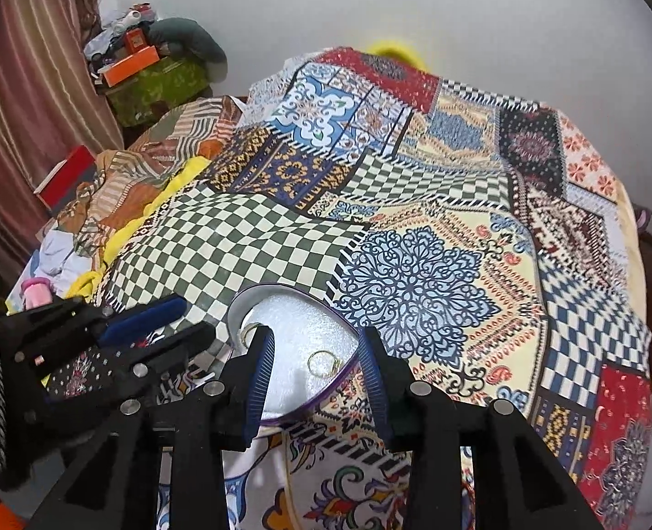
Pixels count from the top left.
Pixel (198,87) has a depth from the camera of one hundred twenty-five centimetres.
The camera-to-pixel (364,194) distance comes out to thirty-three centimetres.
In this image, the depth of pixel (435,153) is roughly forty centimetres.
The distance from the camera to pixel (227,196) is thirty-two centimetres.
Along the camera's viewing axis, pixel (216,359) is twenty-one centimetres out.
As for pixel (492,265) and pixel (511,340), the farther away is pixel (492,265).
